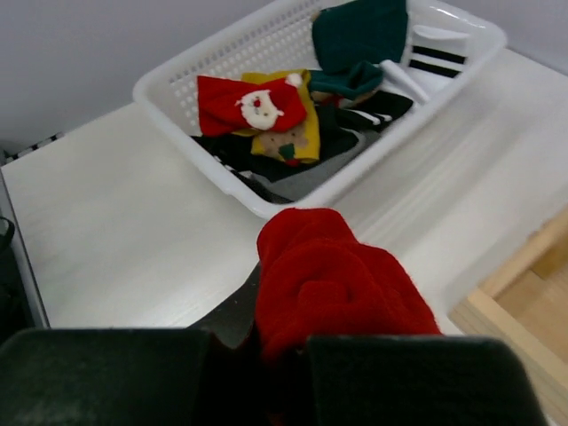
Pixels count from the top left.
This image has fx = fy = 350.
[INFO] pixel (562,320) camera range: 300 millimeters
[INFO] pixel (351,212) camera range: 386 millimeters
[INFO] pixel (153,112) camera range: 352 millimeters
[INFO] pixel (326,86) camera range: 378 millimeters
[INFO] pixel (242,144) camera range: 405 millimeters
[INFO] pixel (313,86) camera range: 382 millimeters
